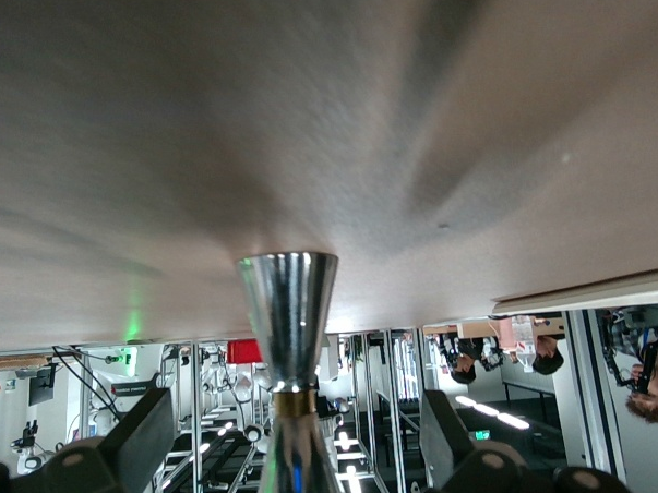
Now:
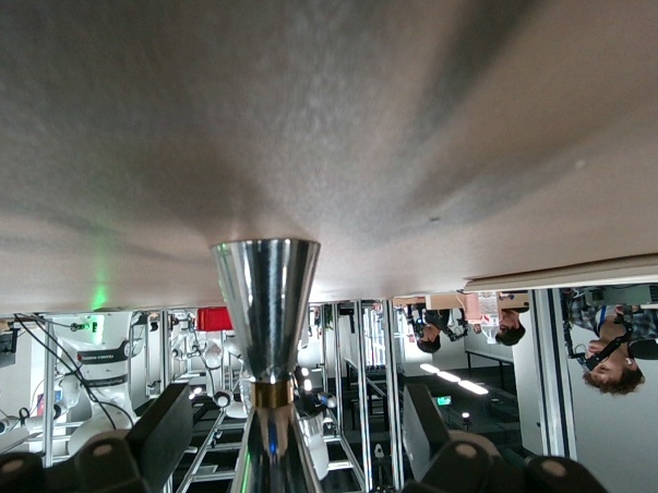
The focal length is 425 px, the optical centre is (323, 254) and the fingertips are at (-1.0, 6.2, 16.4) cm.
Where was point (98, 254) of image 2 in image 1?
[130, 273]
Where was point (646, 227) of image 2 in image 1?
out of view
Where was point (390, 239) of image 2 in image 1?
[404, 251]
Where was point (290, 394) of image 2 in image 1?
[312, 404]
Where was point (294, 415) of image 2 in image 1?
[316, 425]
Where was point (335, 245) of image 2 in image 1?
[353, 260]
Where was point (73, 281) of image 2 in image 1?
[108, 306]
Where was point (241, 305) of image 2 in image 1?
[264, 318]
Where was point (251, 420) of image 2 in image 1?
[276, 433]
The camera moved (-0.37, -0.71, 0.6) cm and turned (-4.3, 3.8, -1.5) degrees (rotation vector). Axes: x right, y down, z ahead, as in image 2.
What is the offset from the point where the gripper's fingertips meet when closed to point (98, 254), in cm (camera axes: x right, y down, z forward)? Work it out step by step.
Match in image 1: (130, 273)
Lens distortion: small
With the camera's turn undone = (130, 273) rotated by (4.3, -3.8, 1.5) degrees = (95, 236)
Shift in y = 236 - 254 = -18 px
Pixels from centre = 236 - 254 = -18 px
Depth = (focal length * move down - pixels from centre * move ahead) / shift = (425 * (-0.71) - (-18) * 0.6) / (-18) = (-301.75 - (-10.8)) / (-18) = -290.95 / (-18) = 16.2 cm
Right of the camera = (x - centre x) * depth / focal length = (98 - 323) * 16.2 / 425 = -8.6 cm
Down from the camera = (y - centre y) * depth / focal length = (254 - 254) * 16.2 / 425 = 0.0 cm
Offset = (right, down, depth) - fingertips = (-8.6, 0.0, 16.2) - (-1.0, 6.2, 16.4) = (-7.6, -6.2, -0.2) cm
Between the fingers? no
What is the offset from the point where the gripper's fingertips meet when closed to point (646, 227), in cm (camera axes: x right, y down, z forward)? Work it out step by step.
Match in image 1: out of view, so can't triangulate
Depth ~ 15.5 cm
Right of the camera ~ 12.0 cm
Down from the camera ~ -1.0 cm
Offset = (right, down, depth) - fingertips = (12.0, -1.0, 15.5) - (-1.0, 6.2, 16.4) = (13.0, -7.2, -0.9) cm
Between the fingers? no
